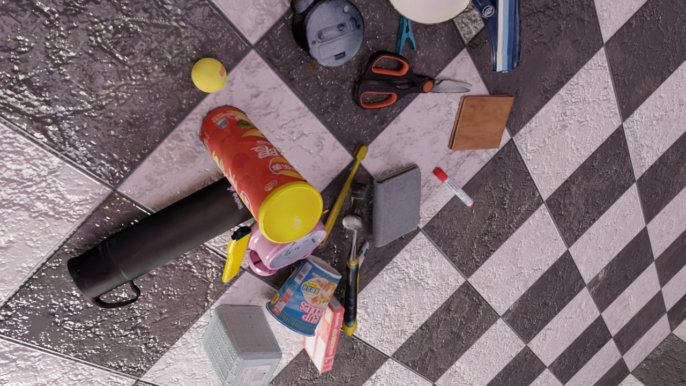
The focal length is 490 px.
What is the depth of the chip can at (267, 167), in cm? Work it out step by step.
Opposite edges: (203, 118), (310, 231)
True size across the line of sight ≈ 18.2 cm
Size in the image = √((310 − 203)² + (231 − 118)²) = 156 px
Depth = focal length × true size / size in the image = 490 × 18.2 / 156 = 57.2 cm
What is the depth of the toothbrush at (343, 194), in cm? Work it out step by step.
Opposite edges: (364, 144), (320, 245)
True size across the line of sight ≈ 18.0 cm
Size in the image = √((364 − 320)² + (245 − 144)²) = 110 px
Depth = focal length × true size / size in the image = 490 × 18.0 / 110 = 80.2 cm
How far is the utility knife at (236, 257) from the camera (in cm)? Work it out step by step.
Opposite edges: (245, 225), (224, 282)
True size across the line of sight ≈ 8.8 cm
Size in the image = √((245 − 224)² + (282 − 225)²) = 61 px
Depth = focal length × true size / size in the image = 490 × 8.8 / 61 = 70.7 cm
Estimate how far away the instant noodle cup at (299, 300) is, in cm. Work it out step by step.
Opposite edges: (331, 265), (285, 326)
True size across the line of sight ≈ 12.7 cm
Size in the image = √((331 − 285)² + (326 − 265)²) = 76 px
Depth = focal length × true size / size in the image = 490 × 12.7 / 76 = 81.9 cm
